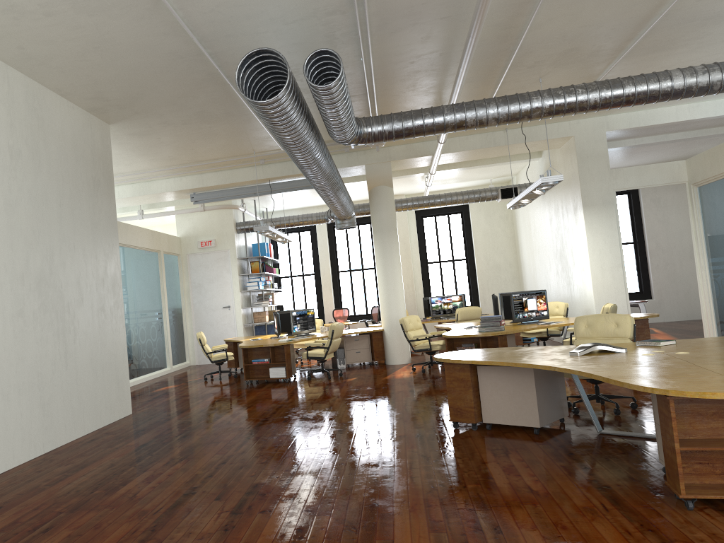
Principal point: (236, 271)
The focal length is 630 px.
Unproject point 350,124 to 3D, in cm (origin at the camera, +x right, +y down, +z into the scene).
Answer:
(131, -169, 723)

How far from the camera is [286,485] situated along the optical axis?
5025 mm

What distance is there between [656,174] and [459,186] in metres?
7.09

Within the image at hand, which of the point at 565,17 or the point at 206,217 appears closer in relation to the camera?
the point at 565,17

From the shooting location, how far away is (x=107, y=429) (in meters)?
8.29

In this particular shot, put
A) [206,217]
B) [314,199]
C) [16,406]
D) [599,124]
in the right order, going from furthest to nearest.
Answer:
[314,199], [206,217], [599,124], [16,406]

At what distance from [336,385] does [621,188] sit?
21.7 feet

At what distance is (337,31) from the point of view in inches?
277

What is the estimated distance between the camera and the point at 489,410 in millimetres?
6303

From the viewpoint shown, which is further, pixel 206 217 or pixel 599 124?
pixel 206 217

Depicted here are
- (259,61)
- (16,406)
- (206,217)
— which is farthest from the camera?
(206,217)

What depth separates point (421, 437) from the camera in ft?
20.6

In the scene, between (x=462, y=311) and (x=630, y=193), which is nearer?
(x=462, y=311)

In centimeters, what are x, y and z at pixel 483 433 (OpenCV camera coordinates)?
(244, 160, 622)

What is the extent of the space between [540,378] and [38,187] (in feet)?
19.3

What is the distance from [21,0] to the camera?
5769 mm

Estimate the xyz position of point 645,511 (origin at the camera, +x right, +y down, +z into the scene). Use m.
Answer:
(2.49, 1.46, 3.81)

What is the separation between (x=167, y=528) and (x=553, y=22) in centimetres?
695

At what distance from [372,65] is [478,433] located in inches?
184

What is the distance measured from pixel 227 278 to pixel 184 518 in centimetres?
1255

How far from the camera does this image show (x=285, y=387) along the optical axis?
10.8 meters

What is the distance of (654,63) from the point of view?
9109 mm

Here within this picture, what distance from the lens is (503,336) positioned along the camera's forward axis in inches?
373
